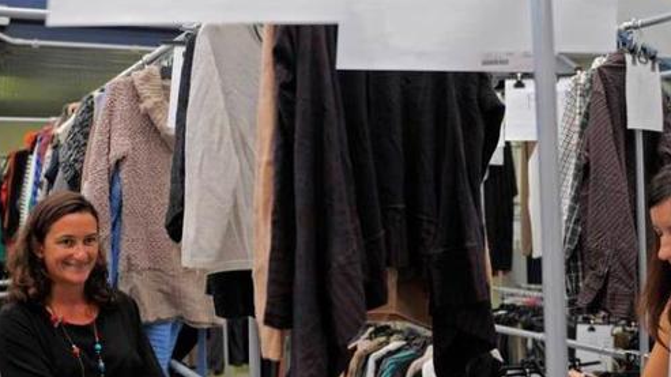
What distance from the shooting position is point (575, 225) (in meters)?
3.21

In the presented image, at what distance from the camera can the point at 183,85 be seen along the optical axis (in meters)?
2.33

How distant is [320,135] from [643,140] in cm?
213

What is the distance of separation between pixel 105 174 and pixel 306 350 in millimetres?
1972

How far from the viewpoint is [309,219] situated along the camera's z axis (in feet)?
4.61

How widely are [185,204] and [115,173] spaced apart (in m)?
1.27

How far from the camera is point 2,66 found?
6.92 m

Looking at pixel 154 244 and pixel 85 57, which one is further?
pixel 85 57

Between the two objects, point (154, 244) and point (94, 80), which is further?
point (94, 80)

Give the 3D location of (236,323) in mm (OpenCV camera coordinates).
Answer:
(-463, 629, 4088)

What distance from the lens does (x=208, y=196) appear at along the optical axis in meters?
1.92

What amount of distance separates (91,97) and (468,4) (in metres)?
2.63

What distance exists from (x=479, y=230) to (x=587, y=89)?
1910mm

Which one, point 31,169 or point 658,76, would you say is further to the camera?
point 31,169

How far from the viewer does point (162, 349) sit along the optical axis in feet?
10.5

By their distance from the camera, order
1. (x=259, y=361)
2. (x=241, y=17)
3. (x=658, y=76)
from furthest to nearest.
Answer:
(x=658, y=76) → (x=259, y=361) → (x=241, y=17)

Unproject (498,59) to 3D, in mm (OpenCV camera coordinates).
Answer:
(228, -181, 1206)

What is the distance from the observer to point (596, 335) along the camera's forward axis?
14.1ft

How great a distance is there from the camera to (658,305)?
1.78 m

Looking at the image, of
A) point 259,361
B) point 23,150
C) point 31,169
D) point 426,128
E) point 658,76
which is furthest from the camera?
point 23,150

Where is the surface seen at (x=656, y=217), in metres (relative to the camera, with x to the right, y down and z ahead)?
(0.61, 0.05, 1.63)

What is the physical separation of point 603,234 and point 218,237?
66.4 inches
